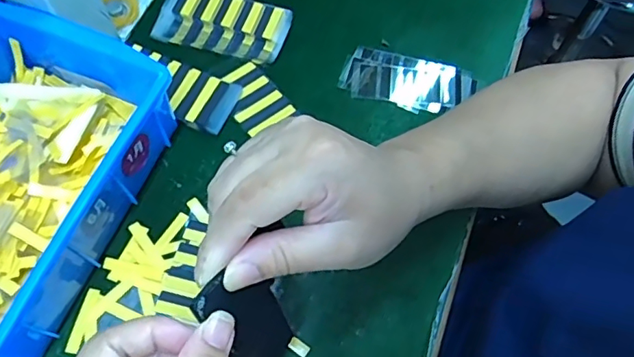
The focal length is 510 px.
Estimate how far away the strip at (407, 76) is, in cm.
40.7
